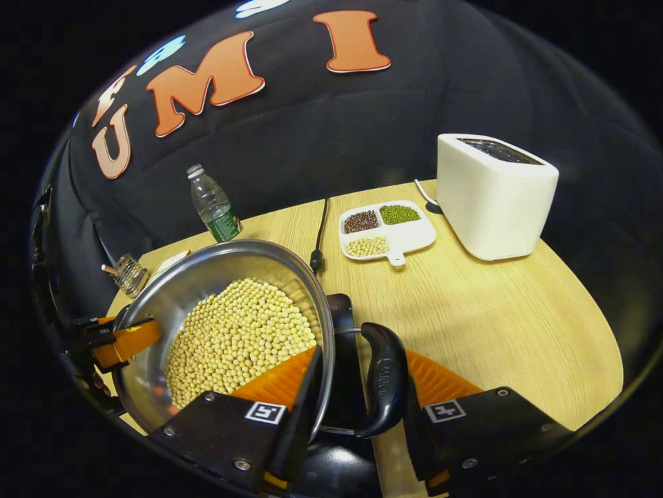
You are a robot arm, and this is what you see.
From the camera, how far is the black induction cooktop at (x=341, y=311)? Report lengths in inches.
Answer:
Approximately 8.9 inches.
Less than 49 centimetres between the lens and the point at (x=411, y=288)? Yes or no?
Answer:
Yes.
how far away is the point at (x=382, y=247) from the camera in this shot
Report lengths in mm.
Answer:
Approximately 350 millimetres.
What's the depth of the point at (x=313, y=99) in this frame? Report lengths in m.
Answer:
Approximately 0.378 metres.
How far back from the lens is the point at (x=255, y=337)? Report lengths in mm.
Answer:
Approximately 181 millimetres.
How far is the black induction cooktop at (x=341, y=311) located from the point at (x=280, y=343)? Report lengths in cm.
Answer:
Approximately 7.9 centimetres.
